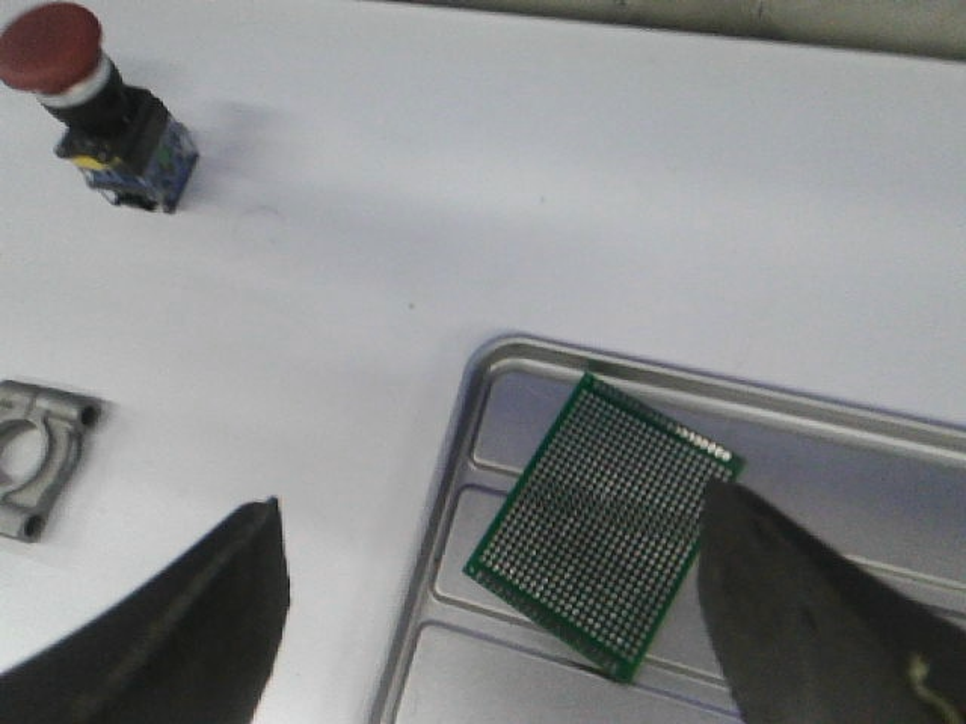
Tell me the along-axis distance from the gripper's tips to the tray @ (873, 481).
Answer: 11.3 centimeters
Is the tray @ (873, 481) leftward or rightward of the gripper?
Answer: right
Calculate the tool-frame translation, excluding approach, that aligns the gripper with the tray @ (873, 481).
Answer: right: 12.3 centimeters, down: 5.5 centimeters
